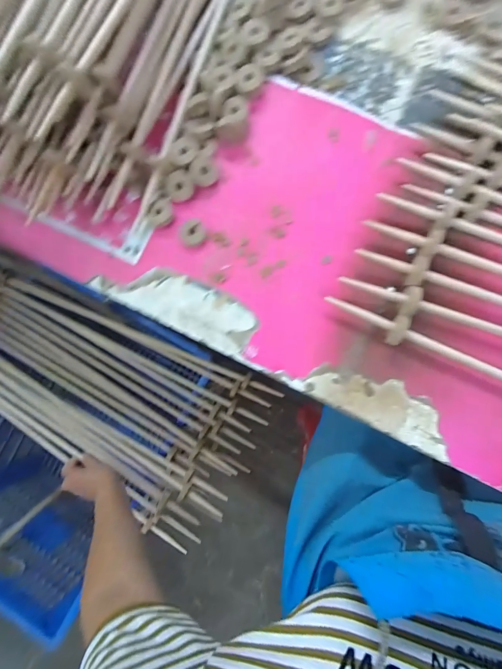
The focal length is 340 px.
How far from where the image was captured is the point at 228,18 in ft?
1.446

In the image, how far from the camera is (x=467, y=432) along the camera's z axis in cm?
39.4

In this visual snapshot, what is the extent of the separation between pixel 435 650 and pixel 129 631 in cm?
25.4

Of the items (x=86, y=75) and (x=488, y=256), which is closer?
(x=86, y=75)

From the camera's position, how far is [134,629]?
31.0 cm

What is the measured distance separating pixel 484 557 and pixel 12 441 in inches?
43.42

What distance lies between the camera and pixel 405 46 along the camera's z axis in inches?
17.34

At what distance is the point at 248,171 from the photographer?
1.441 ft

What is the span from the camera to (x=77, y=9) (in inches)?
14.32

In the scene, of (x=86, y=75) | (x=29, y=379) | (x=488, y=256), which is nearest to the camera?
(x=86, y=75)

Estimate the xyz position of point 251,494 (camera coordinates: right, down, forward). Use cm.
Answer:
(0.1, 47.8, 101.7)

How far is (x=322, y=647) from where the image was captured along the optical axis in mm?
238

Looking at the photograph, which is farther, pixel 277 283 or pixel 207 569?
pixel 207 569

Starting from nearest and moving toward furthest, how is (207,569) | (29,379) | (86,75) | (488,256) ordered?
(86,75) < (488,256) < (29,379) < (207,569)

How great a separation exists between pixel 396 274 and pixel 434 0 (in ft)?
1.194

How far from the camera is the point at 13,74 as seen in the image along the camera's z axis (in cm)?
33.8

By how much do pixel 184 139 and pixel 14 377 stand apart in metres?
0.598

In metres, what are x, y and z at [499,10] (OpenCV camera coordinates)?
(0.312, -0.406, 0.427)

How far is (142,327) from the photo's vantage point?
701 mm

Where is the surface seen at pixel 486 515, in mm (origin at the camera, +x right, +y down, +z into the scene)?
(260, 200, 377)

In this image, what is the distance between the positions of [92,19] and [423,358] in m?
0.530

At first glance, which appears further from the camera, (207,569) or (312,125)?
(207,569)

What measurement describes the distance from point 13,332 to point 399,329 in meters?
0.734
